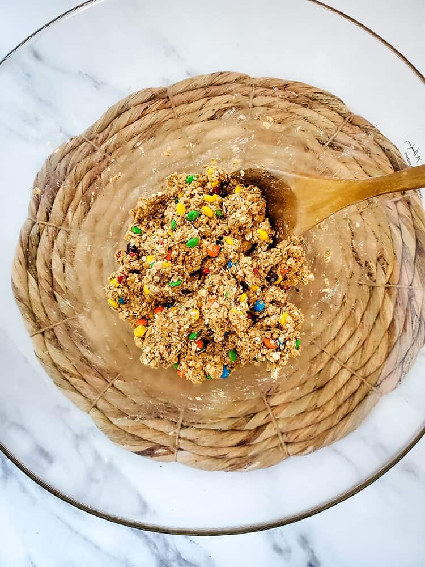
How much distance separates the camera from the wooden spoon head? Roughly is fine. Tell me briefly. 54cm from the camera.
